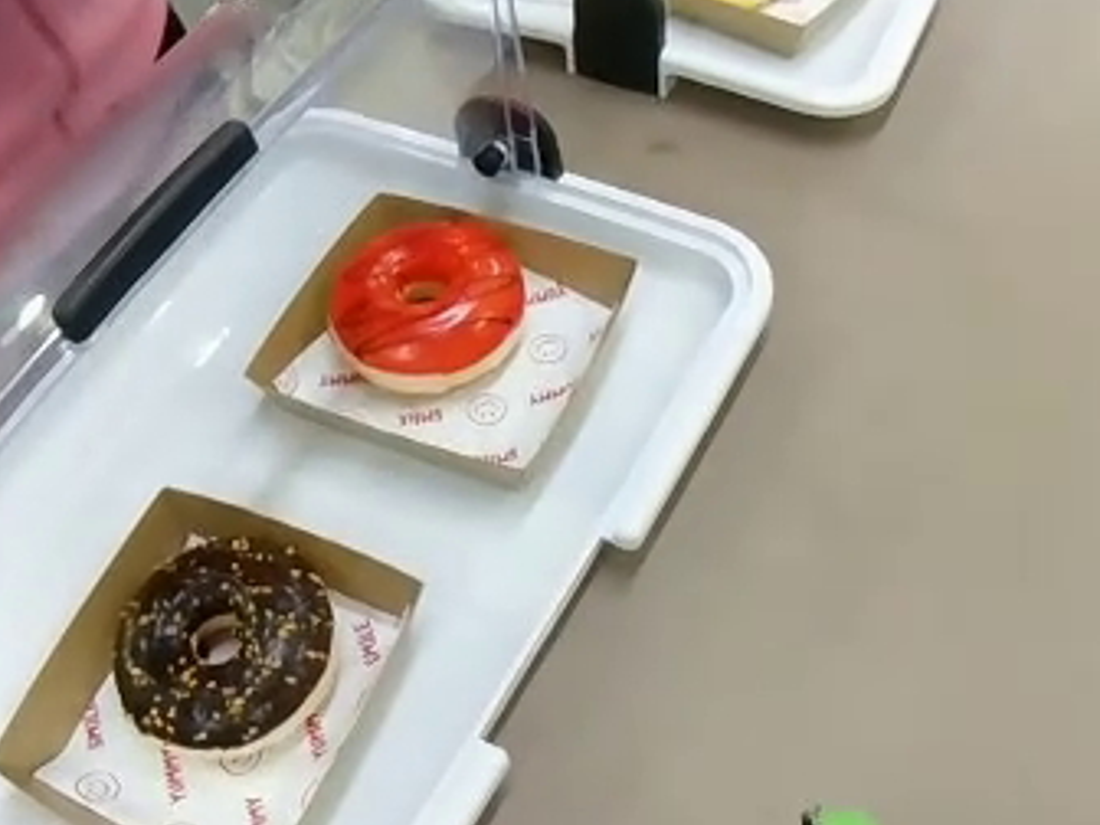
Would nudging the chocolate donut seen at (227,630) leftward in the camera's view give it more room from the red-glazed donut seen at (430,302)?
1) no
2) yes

2

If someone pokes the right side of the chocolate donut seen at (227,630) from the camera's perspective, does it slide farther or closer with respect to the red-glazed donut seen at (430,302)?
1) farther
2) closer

1

